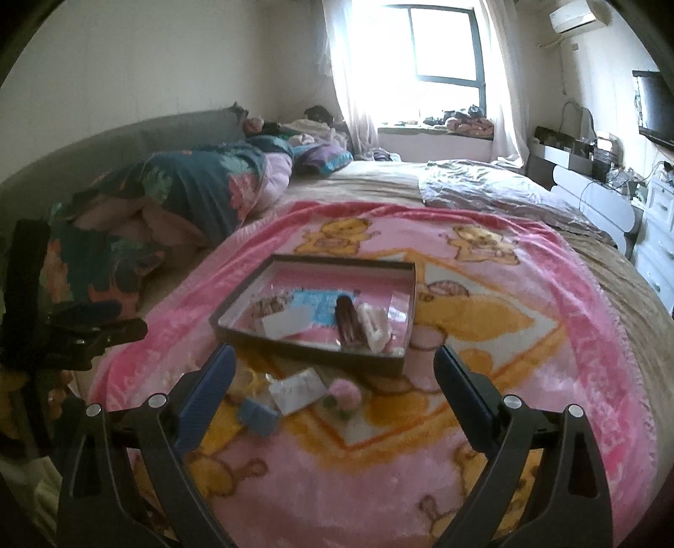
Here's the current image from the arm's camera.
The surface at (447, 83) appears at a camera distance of 233.8 cm.
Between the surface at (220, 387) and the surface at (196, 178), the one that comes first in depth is the surface at (220, 387).
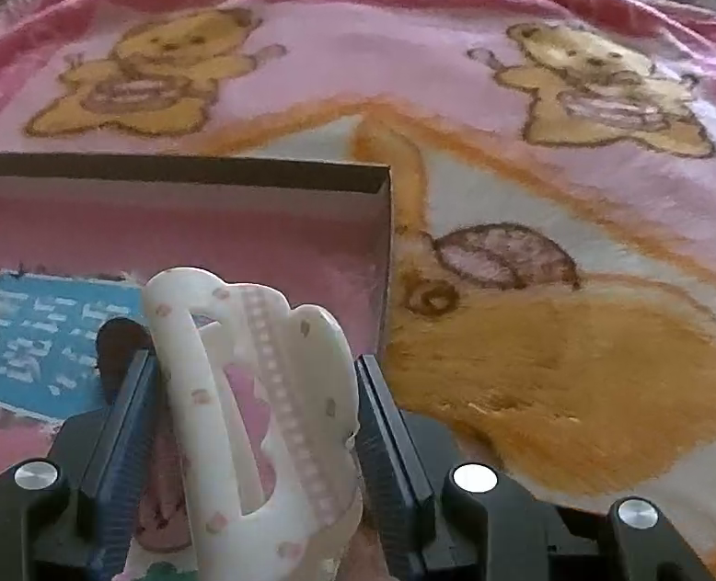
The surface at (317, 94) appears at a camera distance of 39.8 cm.
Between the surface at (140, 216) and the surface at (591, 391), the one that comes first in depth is the surface at (591, 391).
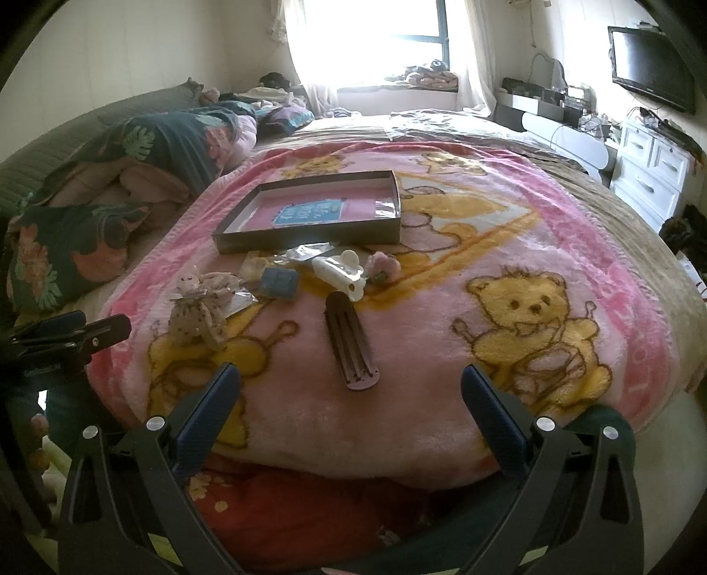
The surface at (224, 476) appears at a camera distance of 24.2 cm.
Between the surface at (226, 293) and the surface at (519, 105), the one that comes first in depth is the surface at (226, 293).
